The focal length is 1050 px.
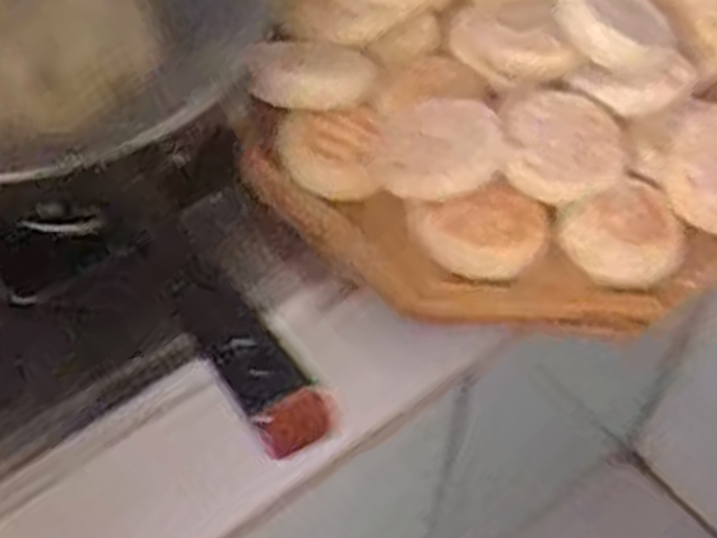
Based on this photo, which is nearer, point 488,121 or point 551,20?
point 488,121

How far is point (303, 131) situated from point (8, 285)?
23.4 centimetres

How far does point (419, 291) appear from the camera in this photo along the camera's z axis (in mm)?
694

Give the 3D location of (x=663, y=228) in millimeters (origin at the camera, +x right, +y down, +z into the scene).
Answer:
(204, -26, 717)

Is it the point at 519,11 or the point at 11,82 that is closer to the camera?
the point at 11,82

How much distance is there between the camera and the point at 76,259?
73.1 centimetres

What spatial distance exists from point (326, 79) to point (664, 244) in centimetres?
25.7

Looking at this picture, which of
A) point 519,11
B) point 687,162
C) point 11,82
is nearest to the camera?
point 11,82

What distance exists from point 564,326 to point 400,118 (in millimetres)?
177

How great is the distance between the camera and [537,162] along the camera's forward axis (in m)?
0.705

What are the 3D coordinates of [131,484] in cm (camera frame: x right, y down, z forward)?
(-19.0, 18.0, 85.8)

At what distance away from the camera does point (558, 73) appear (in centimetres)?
75.1

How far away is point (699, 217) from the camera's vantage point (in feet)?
2.345

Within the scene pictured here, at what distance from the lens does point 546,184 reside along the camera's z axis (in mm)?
703

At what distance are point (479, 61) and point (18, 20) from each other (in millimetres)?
325

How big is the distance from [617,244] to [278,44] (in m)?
0.268

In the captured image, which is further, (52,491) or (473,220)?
(52,491)

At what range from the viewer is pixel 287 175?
0.718 metres

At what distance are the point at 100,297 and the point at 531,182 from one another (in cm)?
30.8

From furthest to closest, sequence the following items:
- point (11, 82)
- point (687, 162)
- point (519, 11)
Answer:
point (519, 11)
point (687, 162)
point (11, 82)

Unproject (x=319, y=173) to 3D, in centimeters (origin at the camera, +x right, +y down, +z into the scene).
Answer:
(-2.7, -6.4, 71.4)

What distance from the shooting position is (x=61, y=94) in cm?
65.8

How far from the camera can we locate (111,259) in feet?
2.391
